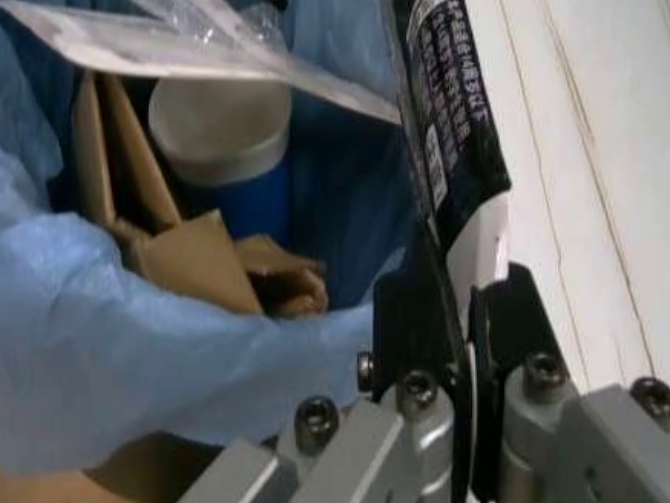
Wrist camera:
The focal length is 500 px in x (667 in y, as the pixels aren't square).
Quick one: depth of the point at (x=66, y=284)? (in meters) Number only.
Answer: 0.155
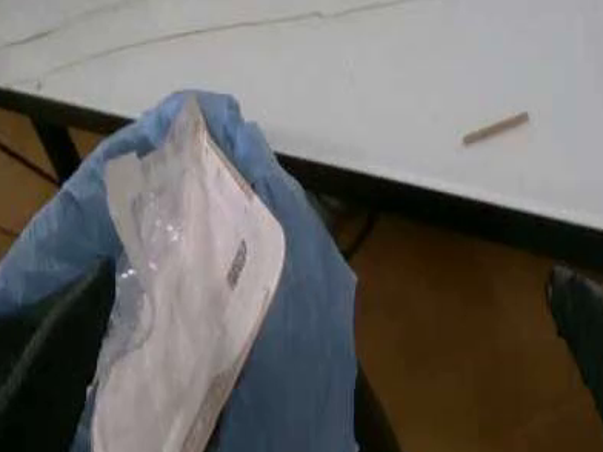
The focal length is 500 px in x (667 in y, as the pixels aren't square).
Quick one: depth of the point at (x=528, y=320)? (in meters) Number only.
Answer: 1.069
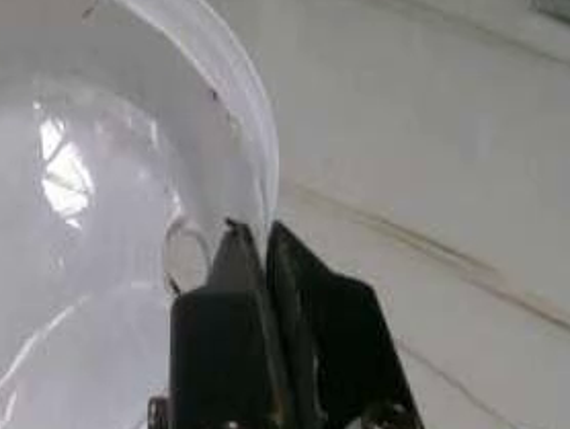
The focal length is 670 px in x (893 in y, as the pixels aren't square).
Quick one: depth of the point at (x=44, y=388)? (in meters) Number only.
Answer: 0.144
